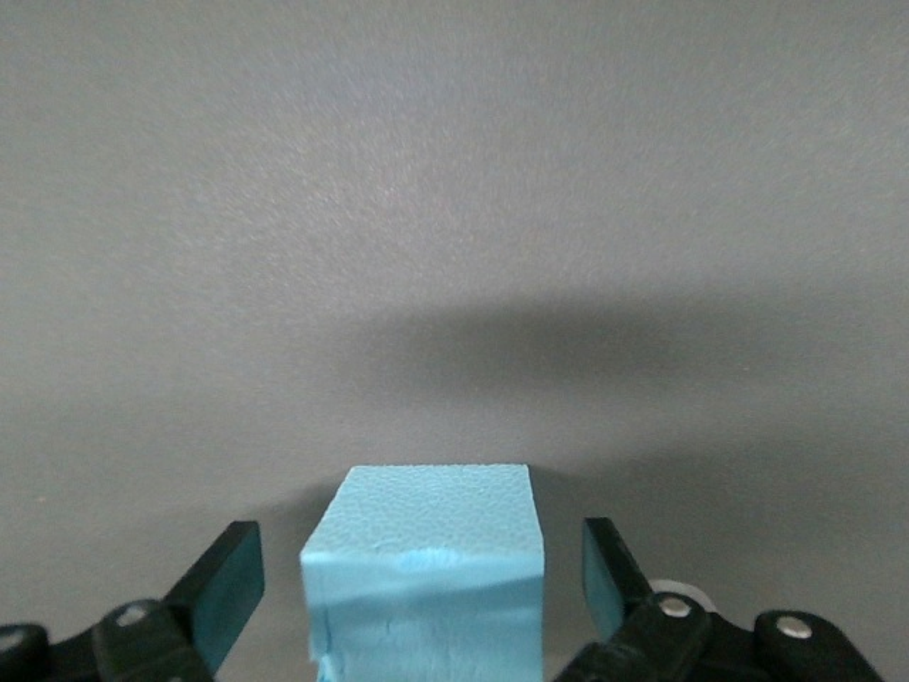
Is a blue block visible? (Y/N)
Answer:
Y
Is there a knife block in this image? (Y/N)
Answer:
N
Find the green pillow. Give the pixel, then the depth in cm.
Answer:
There isn't a green pillow in this view.
